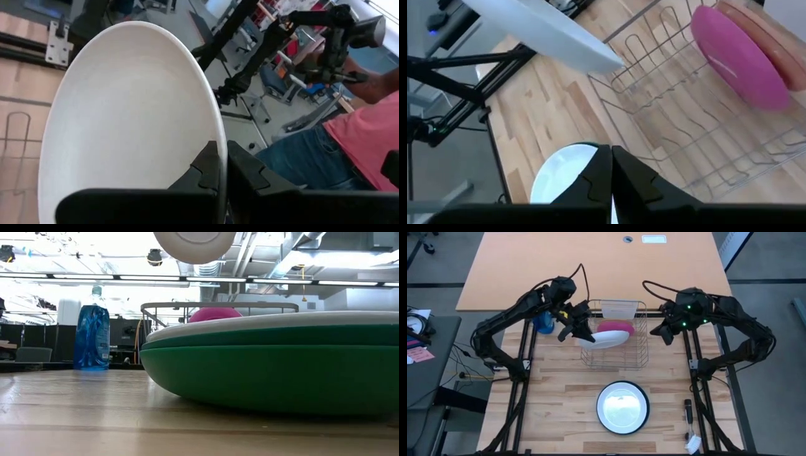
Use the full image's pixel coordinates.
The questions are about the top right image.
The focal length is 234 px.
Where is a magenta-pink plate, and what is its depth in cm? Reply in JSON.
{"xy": [734, 54], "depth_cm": 28.4}
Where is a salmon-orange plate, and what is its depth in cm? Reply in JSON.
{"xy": [780, 46], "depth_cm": 27.1}
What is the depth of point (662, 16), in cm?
55.2
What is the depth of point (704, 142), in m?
0.426
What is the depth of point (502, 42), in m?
0.837
